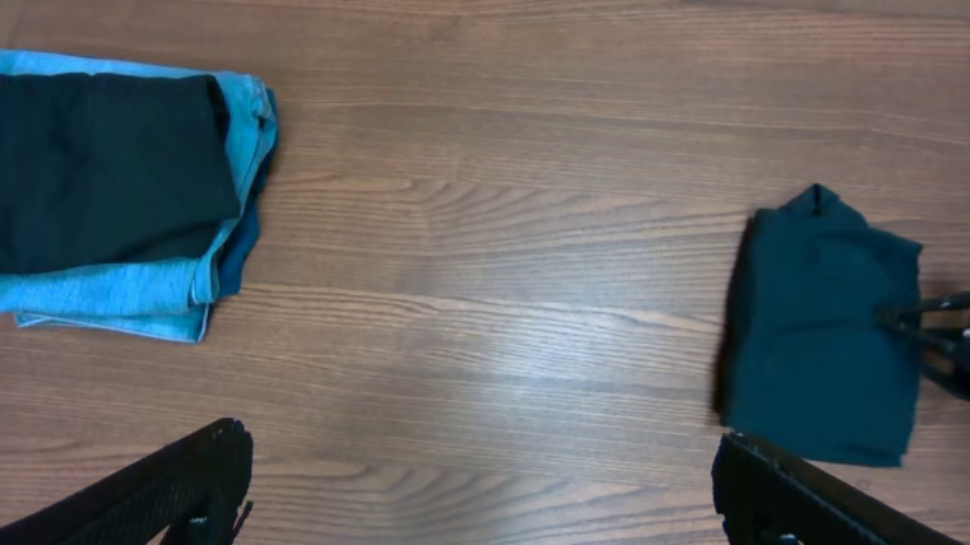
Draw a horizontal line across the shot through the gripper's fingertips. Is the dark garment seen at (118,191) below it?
no
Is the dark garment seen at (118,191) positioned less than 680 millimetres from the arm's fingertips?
yes
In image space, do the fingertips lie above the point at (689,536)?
yes
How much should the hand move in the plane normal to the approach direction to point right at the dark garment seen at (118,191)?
298 millimetres left, then 42 millimetres down
